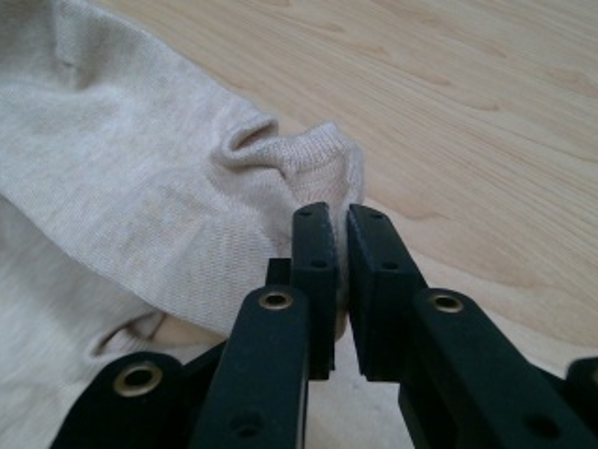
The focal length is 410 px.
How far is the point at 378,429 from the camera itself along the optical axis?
134 millimetres

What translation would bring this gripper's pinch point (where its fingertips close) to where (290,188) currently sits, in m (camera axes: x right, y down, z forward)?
(-0.013, -0.017, 0.009)

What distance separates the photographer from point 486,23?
29.4 centimetres

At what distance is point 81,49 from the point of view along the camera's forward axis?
153 mm

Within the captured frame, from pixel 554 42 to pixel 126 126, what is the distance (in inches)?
11.63

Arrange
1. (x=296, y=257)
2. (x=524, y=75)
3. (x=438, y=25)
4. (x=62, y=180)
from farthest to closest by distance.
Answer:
(x=438, y=25) → (x=524, y=75) → (x=62, y=180) → (x=296, y=257)

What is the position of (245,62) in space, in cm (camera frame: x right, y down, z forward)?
(-3.3, -9.9, 24.8)

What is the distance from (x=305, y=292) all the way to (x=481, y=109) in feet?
0.678

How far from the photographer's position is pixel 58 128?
0.475 ft

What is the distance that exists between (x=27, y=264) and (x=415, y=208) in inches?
6.21

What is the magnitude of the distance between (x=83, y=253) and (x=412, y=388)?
94 millimetres

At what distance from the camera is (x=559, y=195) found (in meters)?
0.199

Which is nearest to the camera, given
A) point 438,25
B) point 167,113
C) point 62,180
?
point 62,180

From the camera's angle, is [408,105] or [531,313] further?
[408,105]

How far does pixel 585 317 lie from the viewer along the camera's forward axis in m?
0.161

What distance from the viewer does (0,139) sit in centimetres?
13.7

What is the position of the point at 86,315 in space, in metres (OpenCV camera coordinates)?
(-0.066, 0.028, 0.127)

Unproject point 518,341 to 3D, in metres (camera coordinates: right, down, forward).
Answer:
(0.084, 0.045, 0.154)

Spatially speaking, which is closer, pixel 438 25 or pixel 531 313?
pixel 531 313

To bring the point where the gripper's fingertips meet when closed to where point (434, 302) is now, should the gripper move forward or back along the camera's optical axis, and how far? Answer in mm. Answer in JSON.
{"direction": "back", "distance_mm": 43}

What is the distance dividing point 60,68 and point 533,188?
21.7 centimetres

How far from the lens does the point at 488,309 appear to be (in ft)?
0.527

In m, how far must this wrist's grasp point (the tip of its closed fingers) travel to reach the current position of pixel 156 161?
0.070

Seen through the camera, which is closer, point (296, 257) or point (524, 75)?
point (296, 257)

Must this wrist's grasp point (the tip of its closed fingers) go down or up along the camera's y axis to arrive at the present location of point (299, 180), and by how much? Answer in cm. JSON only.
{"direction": "up", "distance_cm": 2.0}

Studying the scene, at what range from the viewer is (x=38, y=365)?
0.380 ft

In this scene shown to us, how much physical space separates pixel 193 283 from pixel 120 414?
52 mm
